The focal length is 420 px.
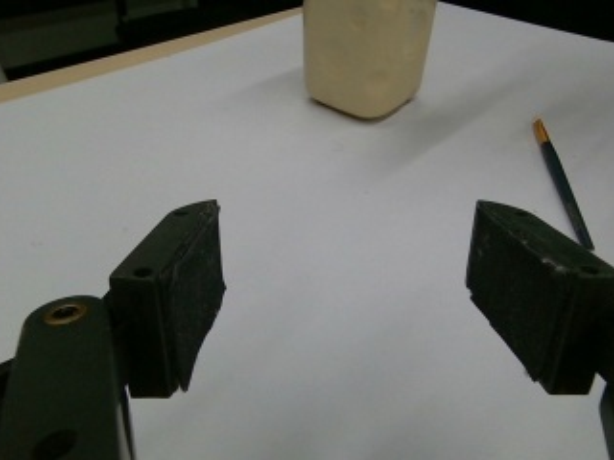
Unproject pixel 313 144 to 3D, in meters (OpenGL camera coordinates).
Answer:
(0.005, 0.064, -0.312)

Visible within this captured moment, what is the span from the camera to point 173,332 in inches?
2.93

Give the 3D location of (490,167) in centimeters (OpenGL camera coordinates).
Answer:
(13.0, 4.4, -29.0)

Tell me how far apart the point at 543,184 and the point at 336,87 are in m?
0.166

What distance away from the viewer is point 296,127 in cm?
33.1

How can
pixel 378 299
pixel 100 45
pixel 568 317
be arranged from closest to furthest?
pixel 568 317
pixel 378 299
pixel 100 45

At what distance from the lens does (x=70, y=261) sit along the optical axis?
8.91 inches

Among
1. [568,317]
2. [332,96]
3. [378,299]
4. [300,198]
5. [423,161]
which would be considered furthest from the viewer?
[332,96]

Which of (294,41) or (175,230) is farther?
(294,41)

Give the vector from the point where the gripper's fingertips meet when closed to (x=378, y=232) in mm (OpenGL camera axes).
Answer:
(29, 0, -130)

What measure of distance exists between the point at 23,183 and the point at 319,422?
0.814 ft

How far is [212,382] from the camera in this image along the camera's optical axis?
175mm

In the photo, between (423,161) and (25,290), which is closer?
(25,290)

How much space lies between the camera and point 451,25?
0.524m

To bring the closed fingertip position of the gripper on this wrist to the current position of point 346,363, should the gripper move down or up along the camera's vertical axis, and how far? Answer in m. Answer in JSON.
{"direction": "down", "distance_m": 0.056}

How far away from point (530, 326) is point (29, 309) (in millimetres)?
217

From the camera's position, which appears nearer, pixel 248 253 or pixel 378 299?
pixel 378 299

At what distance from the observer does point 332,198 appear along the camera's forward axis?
264mm

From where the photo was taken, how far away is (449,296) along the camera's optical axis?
0.207 metres

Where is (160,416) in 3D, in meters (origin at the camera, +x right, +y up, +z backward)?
(-0.057, -0.073, -0.164)

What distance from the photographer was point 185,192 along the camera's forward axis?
270mm

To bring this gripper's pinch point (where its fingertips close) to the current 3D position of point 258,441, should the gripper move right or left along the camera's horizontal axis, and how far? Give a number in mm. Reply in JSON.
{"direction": "left", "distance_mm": 32}

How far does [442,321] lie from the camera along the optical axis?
0.642 ft

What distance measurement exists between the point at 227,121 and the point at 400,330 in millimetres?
226

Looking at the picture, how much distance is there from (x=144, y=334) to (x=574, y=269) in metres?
0.076

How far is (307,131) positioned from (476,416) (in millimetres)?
233

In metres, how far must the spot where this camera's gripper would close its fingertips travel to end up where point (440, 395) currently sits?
0.098
